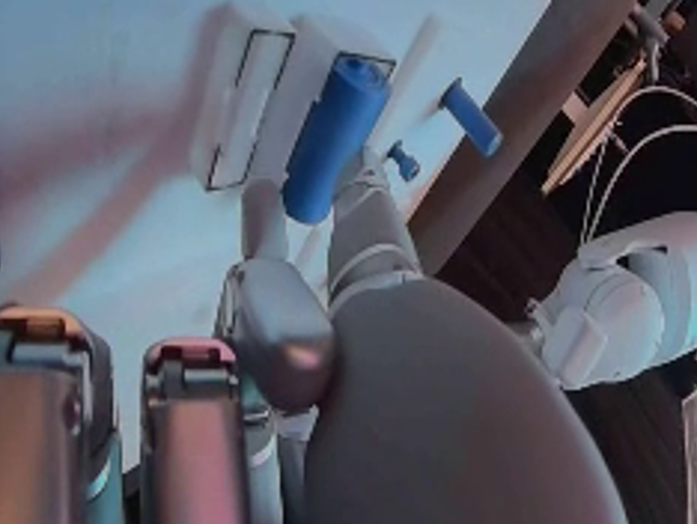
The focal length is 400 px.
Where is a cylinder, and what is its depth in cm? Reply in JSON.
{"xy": [332, 135], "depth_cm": 15.0}
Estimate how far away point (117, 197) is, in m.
0.128
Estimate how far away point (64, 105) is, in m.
0.090
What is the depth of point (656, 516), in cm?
157.4
